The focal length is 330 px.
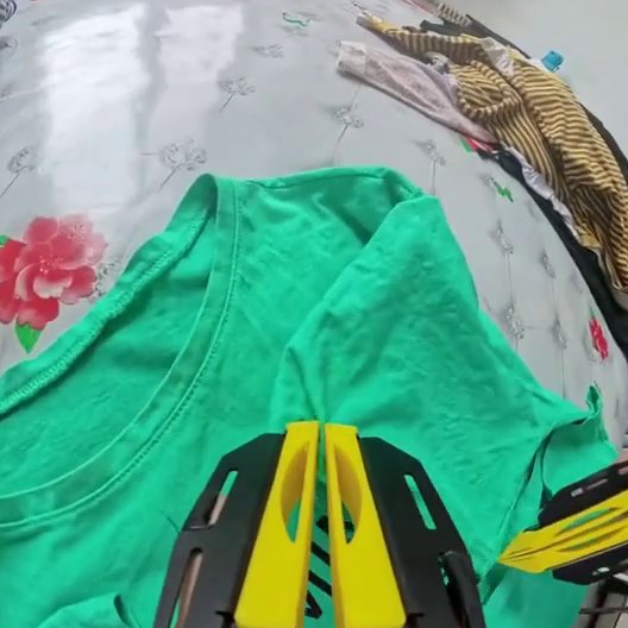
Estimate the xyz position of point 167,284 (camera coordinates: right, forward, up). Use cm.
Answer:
(-8.1, 18.1, 2.0)

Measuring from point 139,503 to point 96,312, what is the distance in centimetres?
10.1

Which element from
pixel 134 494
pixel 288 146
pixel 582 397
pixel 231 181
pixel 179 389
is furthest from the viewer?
pixel 582 397

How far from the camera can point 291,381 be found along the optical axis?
17.8 cm

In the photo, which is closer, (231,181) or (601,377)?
(231,181)

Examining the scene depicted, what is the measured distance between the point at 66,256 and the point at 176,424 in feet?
0.41

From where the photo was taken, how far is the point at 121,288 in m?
0.17

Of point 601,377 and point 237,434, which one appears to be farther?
point 601,377

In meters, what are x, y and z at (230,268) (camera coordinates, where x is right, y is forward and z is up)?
(-0.048, 0.194, 0.028)

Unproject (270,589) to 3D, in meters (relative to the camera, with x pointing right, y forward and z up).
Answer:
(-0.010, 0.053, -0.056)

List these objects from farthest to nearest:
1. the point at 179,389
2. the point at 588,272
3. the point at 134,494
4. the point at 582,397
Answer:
the point at 588,272 > the point at 582,397 > the point at 179,389 > the point at 134,494

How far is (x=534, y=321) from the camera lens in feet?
1.13

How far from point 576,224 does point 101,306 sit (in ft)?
2.32

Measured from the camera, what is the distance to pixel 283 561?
0.196ft

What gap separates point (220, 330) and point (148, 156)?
0.516ft

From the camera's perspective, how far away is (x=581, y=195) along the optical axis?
1.663 ft

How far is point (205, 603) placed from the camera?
48 mm

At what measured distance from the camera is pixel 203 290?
0.19 metres

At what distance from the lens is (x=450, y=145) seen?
428 millimetres

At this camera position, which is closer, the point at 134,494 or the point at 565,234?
the point at 134,494

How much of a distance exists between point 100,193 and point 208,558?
233 millimetres

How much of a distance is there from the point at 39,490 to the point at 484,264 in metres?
0.40

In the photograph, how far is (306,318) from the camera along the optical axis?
202mm
